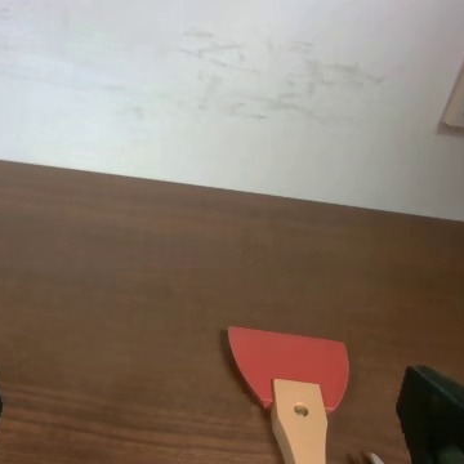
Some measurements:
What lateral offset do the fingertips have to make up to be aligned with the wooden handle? Roughly 6.9 cm right.
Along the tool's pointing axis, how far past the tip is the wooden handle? 13.0 cm along the approach axis.
